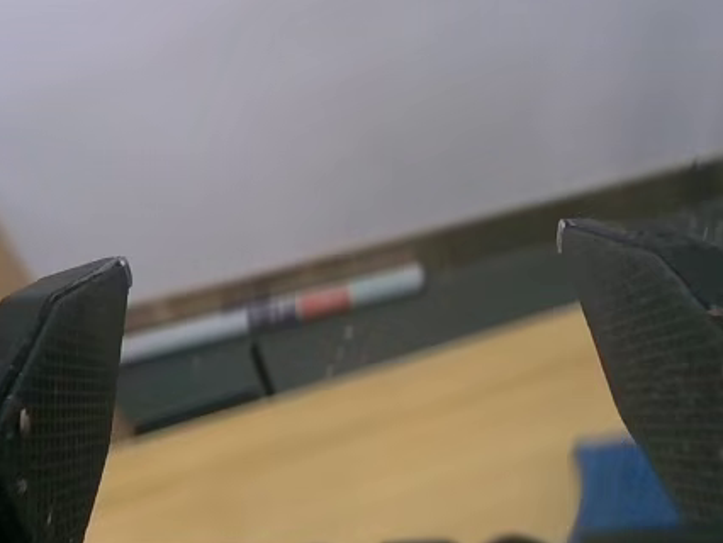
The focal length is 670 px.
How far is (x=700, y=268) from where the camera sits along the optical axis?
0.079m

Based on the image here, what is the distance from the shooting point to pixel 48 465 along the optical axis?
2.76 inches

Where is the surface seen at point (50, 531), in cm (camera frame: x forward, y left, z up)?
(7.0, 3.3, -2.8)

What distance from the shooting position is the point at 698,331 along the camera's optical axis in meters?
0.075

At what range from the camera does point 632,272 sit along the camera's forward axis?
8.9 cm

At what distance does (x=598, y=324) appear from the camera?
0.333 feet

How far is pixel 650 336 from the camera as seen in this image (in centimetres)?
8.5

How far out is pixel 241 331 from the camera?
1207mm

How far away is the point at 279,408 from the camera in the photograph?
329 millimetres

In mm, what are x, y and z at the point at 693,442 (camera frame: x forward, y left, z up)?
(79, -37, -19)

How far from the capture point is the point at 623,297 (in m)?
0.092
